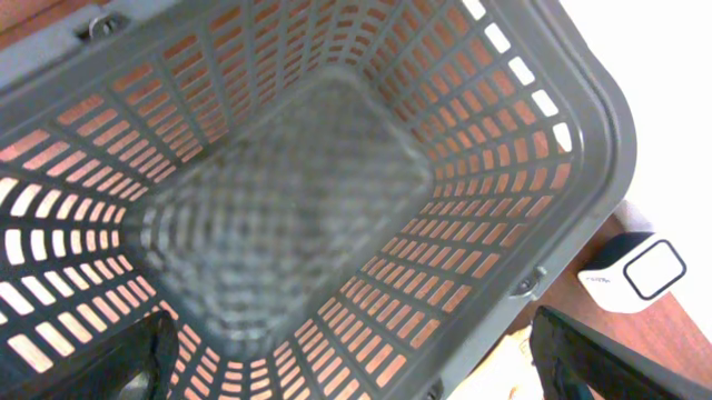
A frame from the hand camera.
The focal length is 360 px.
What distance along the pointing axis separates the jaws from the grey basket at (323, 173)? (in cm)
Ignoring sideways offset, the grey basket at (323, 173) is ahead of the fingertips along the approach axis by 36.6 cm.
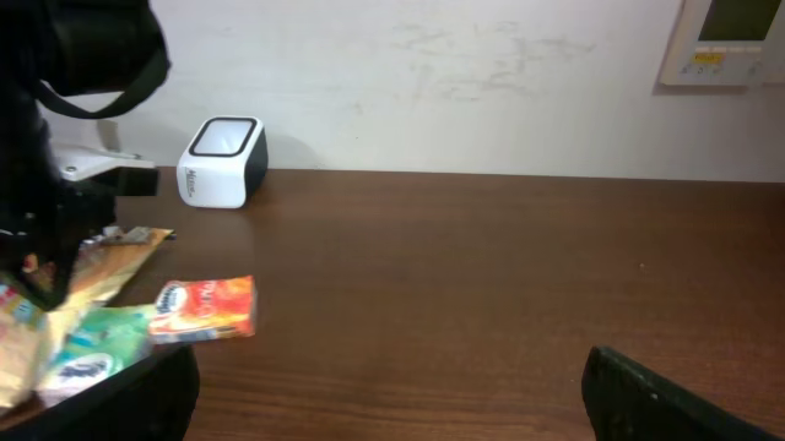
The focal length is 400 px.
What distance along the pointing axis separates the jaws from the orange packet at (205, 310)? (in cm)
Ignoring sideways offset, the orange packet at (205, 310) is ahead of the fingertips along the approach axis by 18.2 cm.
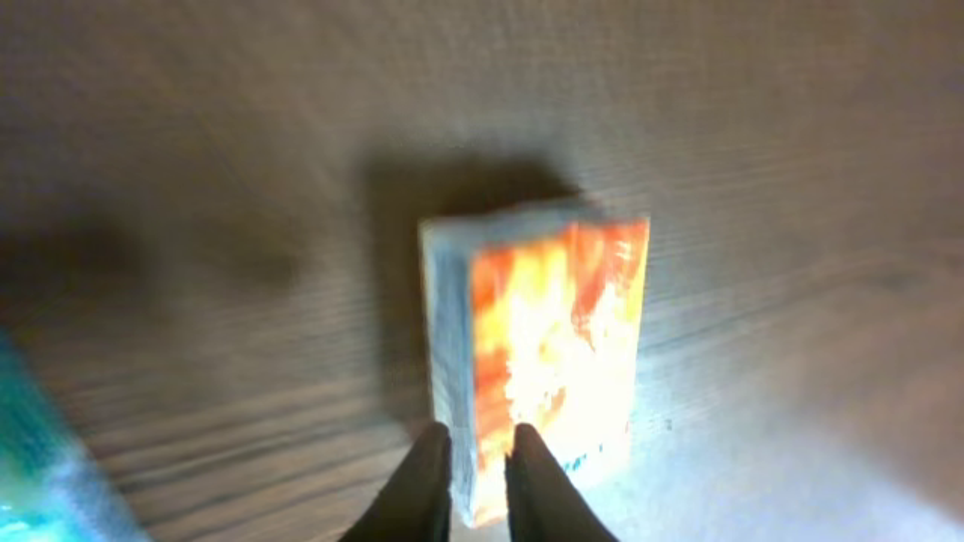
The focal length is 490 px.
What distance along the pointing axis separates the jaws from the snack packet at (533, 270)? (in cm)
Ignoring sideways offset, the snack packet at (533, 270) is ahead of the fingertips along the approach axis by 2.6 cm.
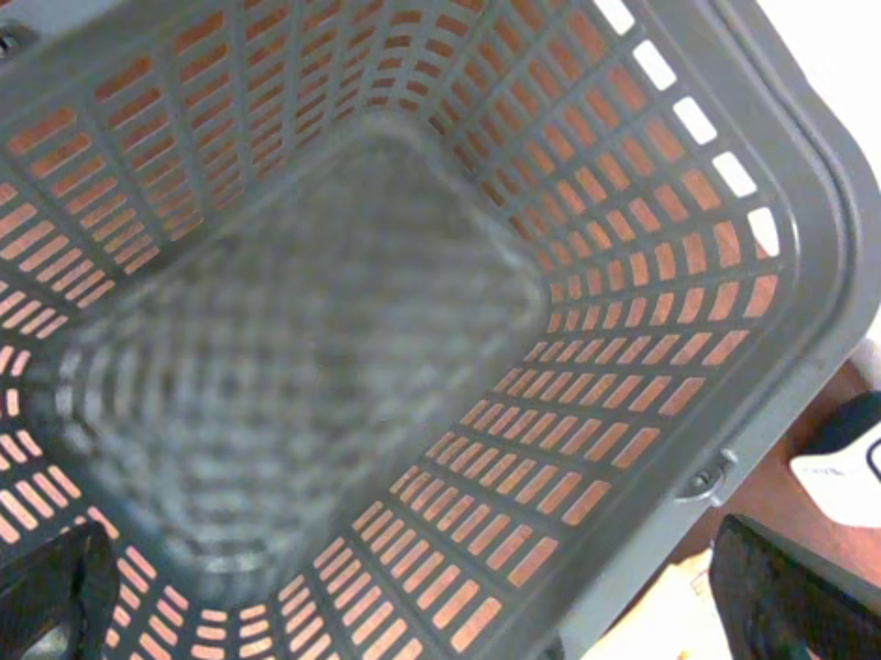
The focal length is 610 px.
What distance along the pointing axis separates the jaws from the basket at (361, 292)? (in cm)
Ignoring sideways offset, the basket at (361, 292) is ahead of the fingertips along the approach axis by 36.7 cm.
